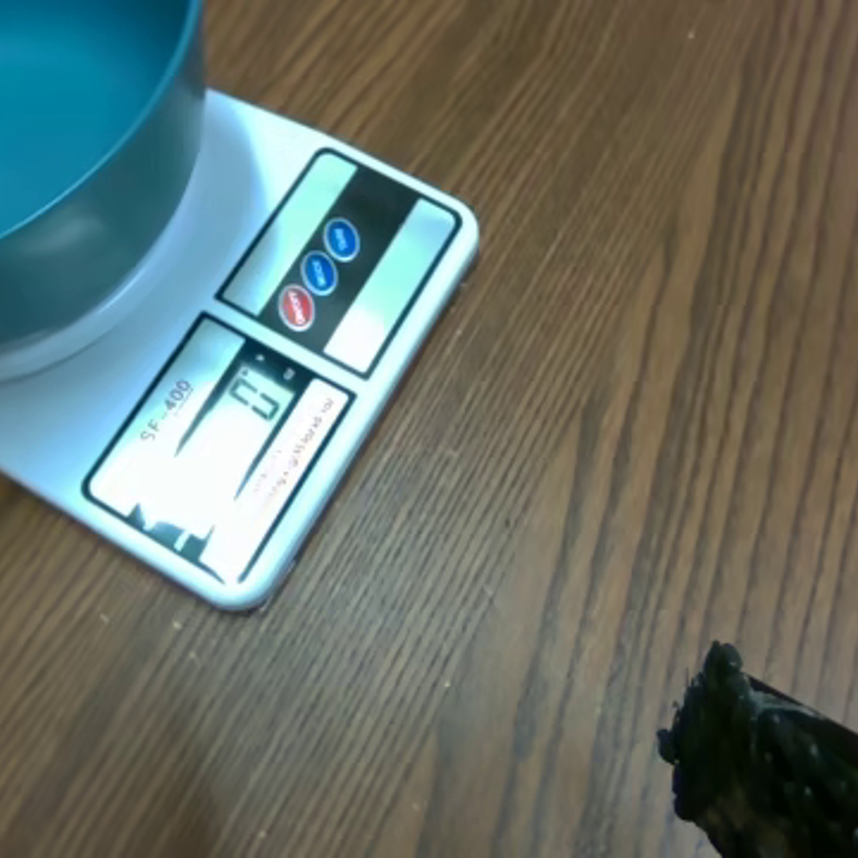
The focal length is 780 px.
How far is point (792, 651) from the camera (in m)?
0.214
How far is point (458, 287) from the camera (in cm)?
26.4
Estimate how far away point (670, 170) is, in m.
0.275
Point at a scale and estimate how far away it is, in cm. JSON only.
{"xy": [179, 415], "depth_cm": 23.3}
